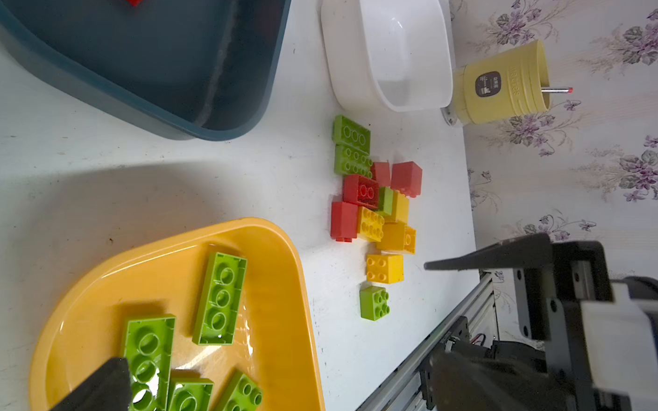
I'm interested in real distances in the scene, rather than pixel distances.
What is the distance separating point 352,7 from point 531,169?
621 millimetres

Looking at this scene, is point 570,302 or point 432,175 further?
point 432,175

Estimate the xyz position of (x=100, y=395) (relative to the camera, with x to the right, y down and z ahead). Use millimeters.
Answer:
(-58, 45, 74)

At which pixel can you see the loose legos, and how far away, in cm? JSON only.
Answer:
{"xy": [369, 223], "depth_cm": 40.3}

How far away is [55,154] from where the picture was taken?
170 mm

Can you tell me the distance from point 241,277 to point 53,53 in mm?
187

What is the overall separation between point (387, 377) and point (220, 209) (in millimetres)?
351

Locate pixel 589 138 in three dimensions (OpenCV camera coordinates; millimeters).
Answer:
(513, -129, 707)

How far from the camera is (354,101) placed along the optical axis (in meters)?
0.375

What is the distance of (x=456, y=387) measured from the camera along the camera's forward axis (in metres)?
0.091

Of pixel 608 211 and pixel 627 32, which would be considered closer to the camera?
pixel 627 32

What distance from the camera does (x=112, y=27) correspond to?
193 millimetres

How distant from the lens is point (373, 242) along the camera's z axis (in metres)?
0.444

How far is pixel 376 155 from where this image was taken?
46.1 centimetres

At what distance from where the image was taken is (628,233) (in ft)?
2.306

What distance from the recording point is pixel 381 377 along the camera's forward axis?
445 mm

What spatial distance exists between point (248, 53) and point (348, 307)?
28.7 cm

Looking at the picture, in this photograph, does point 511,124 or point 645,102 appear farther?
point 511,124
